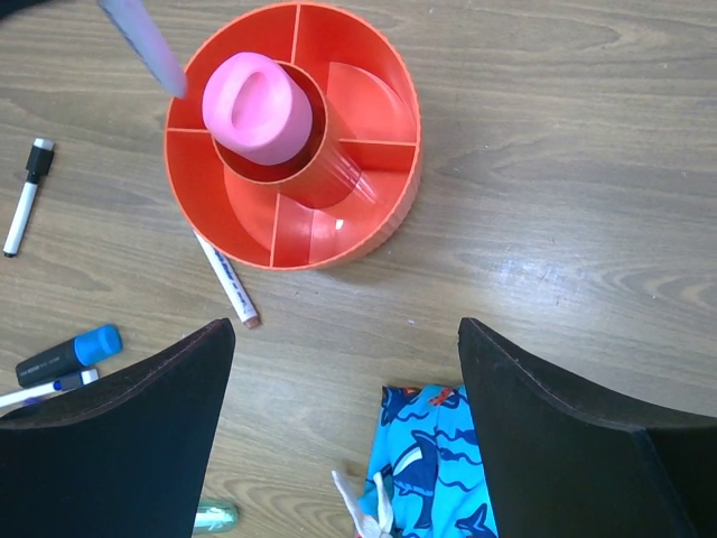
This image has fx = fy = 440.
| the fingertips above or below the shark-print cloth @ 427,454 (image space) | above |
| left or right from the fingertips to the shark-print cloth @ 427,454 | right |
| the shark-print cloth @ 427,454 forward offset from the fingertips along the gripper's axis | 0.009 meters |
